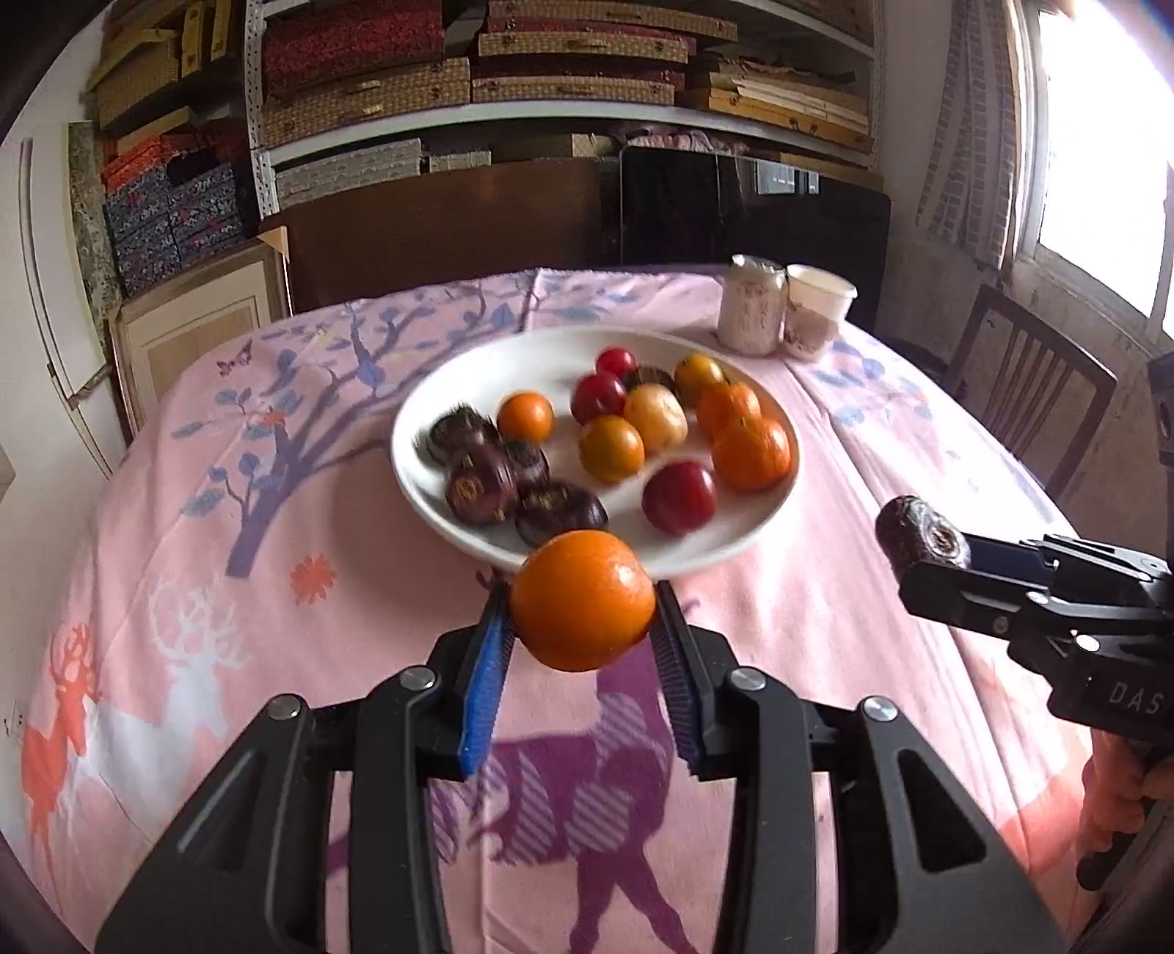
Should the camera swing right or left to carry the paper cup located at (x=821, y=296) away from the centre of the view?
Left

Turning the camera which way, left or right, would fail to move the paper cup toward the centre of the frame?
Left

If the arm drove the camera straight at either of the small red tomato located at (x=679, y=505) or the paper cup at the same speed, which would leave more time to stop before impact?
The paper cup

